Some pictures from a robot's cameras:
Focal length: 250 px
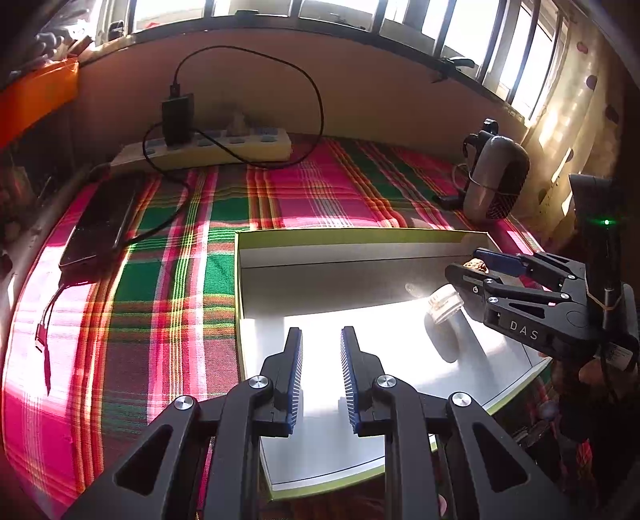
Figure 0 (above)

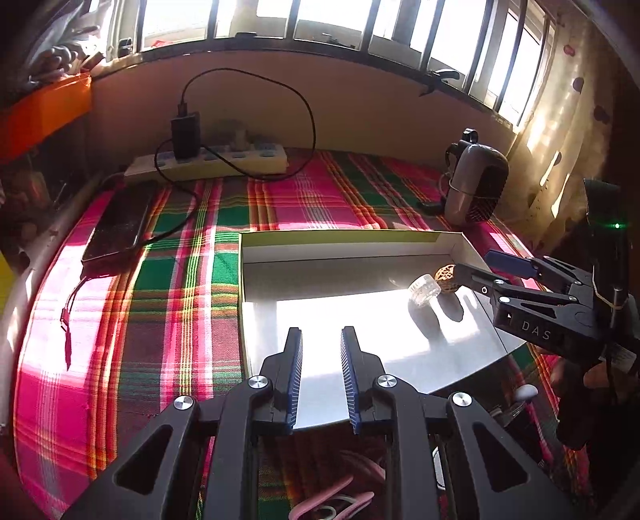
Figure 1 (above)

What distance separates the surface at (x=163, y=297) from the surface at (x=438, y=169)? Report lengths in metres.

0.632 meters

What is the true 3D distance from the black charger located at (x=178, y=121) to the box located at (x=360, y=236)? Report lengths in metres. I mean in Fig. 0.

0.275 meters

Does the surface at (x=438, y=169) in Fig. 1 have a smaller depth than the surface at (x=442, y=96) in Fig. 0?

no

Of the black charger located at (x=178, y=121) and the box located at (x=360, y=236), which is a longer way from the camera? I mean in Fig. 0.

the black charger

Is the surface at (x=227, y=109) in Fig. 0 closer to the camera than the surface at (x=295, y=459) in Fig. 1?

no

